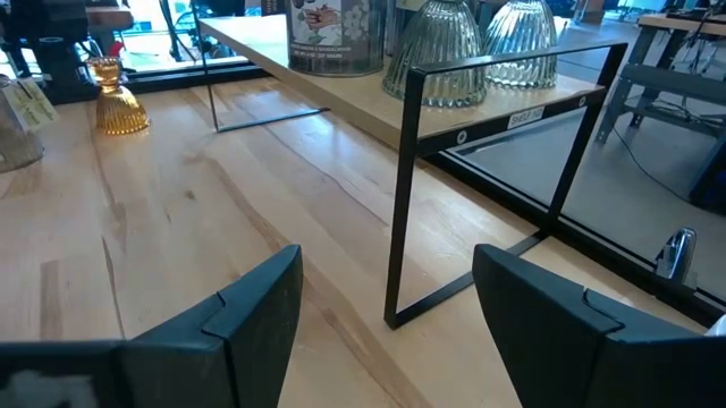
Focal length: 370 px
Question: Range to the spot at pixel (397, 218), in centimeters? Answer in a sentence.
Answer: The distance from the camera to the spot at pixel (397, 218) is 20.7 cm.

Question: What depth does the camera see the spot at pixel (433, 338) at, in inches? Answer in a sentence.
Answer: The spot at pixel (433, 338) lies at roughly 10.3 in from the camera.

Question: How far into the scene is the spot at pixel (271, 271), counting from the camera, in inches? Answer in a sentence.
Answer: The spot at pixel (271, 271) has a depth from the camera of 3.4 in.

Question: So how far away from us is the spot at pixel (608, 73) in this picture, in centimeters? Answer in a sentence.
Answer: The depth of the spot at pixel (608, 73) is 27.6 cm.

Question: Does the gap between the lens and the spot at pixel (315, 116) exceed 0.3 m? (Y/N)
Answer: Y

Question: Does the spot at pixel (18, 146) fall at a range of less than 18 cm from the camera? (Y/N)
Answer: N

